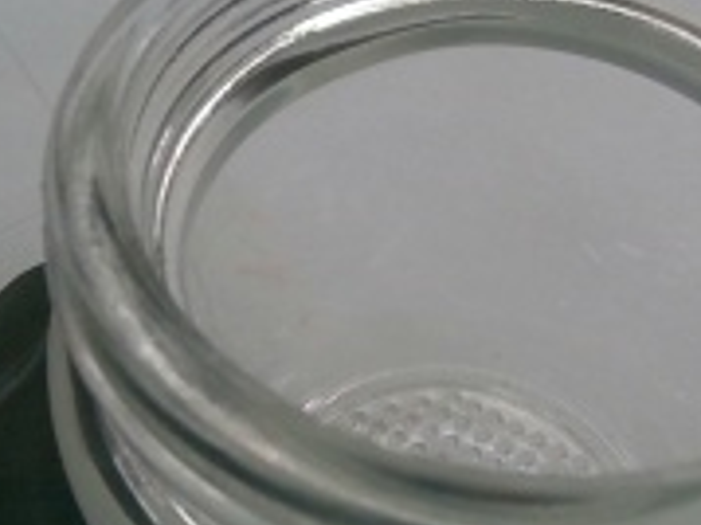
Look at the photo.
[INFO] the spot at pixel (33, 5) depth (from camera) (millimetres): 353
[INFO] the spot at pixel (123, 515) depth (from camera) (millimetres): 75
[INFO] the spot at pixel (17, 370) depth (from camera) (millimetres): 74
